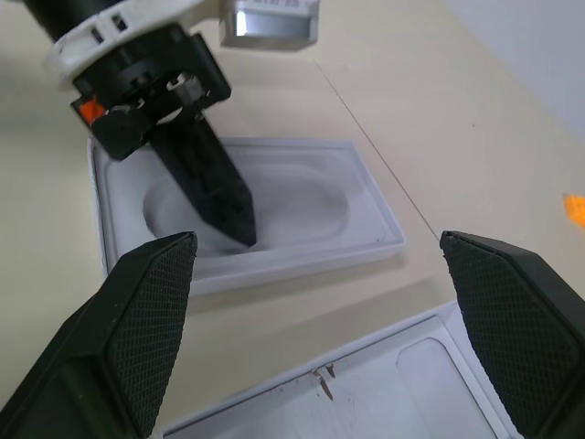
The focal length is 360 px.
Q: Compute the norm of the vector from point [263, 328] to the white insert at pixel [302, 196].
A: Approximately 9.6 centimeters
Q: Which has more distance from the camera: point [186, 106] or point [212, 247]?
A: Point [212, 247]
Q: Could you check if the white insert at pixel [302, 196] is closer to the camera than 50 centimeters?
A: Yes
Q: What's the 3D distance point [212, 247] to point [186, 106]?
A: Approximately 7.5 centimeters
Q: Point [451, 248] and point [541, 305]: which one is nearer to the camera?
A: Point [541, 305]
